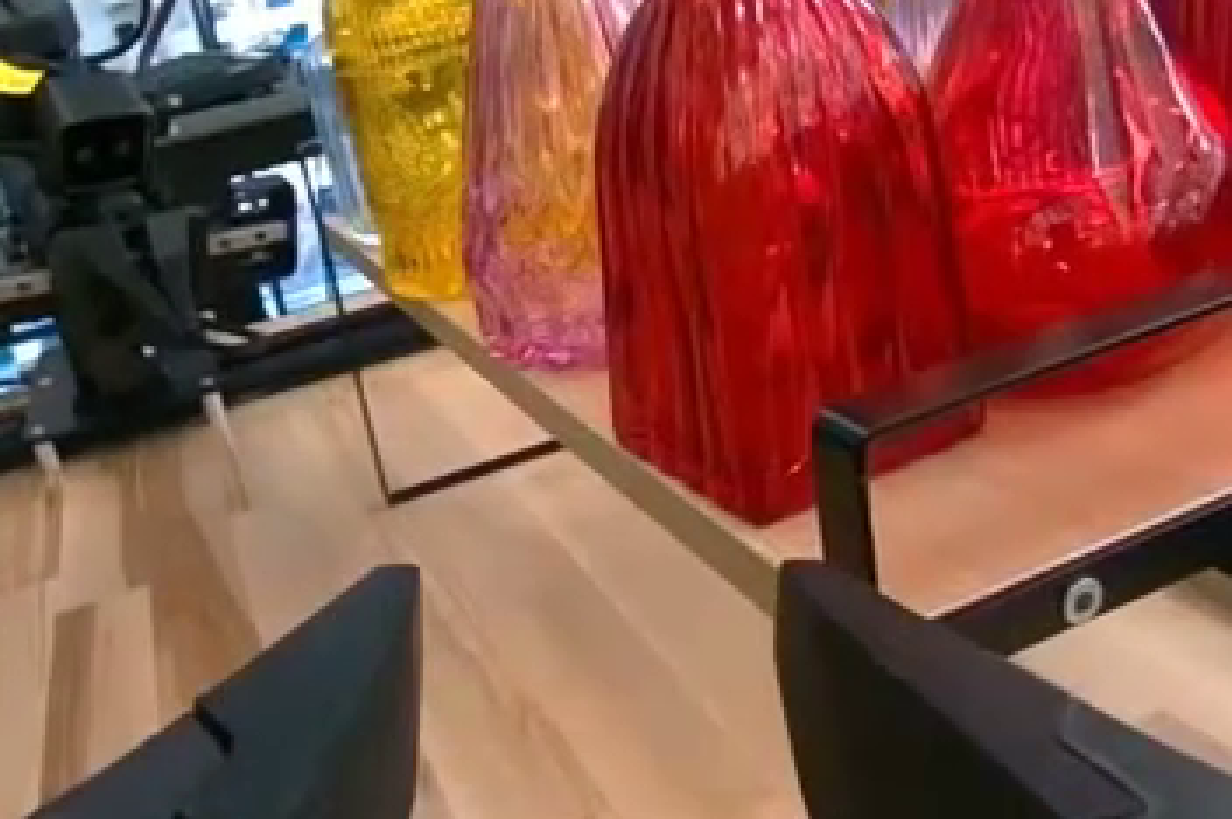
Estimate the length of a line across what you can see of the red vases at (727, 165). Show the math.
Actual size ≈ 5.5 cm
Endpoints: (595, 174), (924, 152)
Size in the image = √((924 - 595)² + (174 - 152)²) = 330 px
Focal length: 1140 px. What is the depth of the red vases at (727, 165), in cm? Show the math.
Distance = focal length · actual size / size in the image = 1140 · 5.5 / 330 = 19.0 cm
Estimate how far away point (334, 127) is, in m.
0.43
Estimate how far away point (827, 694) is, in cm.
9.2
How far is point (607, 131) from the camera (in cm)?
20.0
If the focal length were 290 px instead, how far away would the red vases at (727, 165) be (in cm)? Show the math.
Distance = focal length · actual size / size in the image = 290 · 5.5 / 330 = 4.8 cm
